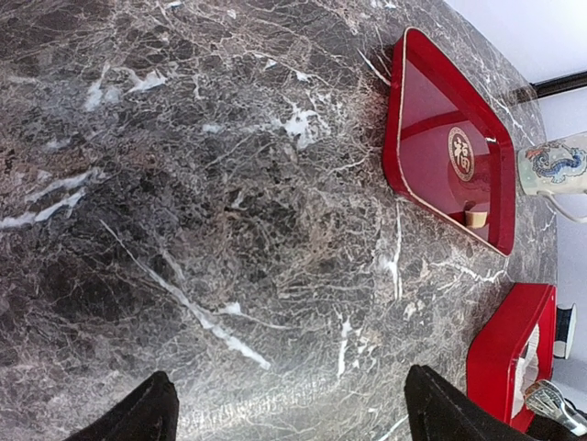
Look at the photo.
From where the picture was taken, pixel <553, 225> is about 511 millimeters away.
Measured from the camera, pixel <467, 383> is 278 millimeters away.
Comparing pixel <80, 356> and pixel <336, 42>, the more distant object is pixel <336, 42>.
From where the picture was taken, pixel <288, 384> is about 169 millimeters away.
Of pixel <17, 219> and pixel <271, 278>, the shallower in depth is pixel <17, 219>.
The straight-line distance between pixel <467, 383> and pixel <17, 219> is 408 millimeters.
